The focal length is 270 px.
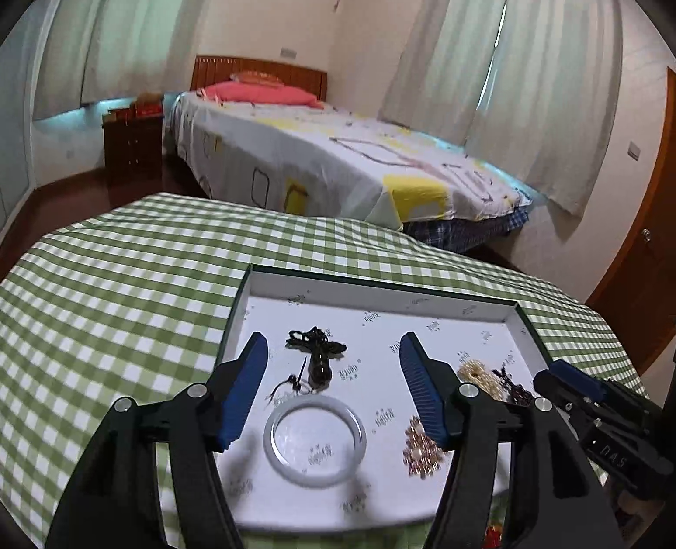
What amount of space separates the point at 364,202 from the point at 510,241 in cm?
150.0

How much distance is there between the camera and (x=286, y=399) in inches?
7.11

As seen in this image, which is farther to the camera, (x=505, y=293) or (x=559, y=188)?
(x=559, y=188)

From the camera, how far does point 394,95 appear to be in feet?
5.672

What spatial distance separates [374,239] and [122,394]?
0.392 meters

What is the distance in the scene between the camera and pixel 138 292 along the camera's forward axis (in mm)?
216

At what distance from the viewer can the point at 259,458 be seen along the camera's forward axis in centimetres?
13.9

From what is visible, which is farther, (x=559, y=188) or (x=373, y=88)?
(x=373, y=88)

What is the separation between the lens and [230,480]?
121 mm

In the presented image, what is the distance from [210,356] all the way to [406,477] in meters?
0.176

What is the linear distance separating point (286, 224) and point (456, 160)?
45.78 inches

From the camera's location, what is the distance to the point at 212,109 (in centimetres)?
99.9

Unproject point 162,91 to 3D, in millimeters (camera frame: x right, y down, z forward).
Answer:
(-1306, -1361, 1332)

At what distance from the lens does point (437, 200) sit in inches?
21.74

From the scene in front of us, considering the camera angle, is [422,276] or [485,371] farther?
[422,276]

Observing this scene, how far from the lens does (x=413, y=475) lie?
148mm

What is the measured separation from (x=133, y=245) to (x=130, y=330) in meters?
0.140

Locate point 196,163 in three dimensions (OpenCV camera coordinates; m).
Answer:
(-0.716, -0.565, 1.150)

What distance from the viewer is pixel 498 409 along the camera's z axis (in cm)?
6.1

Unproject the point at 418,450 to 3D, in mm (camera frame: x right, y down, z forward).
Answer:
(58, 127, 157)

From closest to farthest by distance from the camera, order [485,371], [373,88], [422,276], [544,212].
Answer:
[485,371], [422,276], [544,212], [373,88]

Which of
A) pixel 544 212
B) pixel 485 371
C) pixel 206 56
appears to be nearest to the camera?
pixel 485 371

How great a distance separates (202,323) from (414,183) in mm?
450
